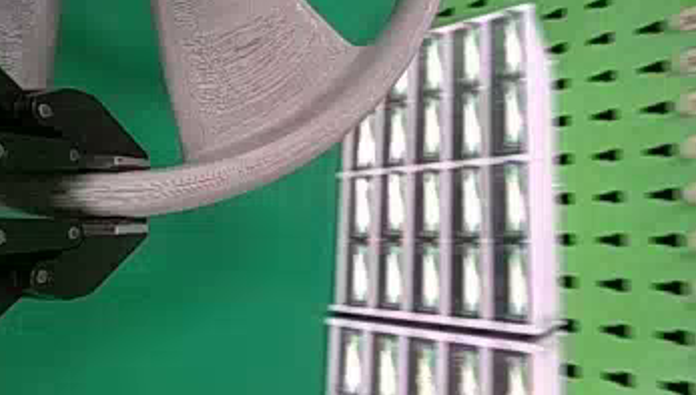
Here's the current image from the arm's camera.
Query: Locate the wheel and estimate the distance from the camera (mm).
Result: (x=295, y=147), 145 mm
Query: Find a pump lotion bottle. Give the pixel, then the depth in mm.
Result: not in the image
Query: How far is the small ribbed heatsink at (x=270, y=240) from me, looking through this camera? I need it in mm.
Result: can't see any small ribbed heatsink
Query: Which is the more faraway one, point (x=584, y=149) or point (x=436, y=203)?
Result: point (x=584, y=149)
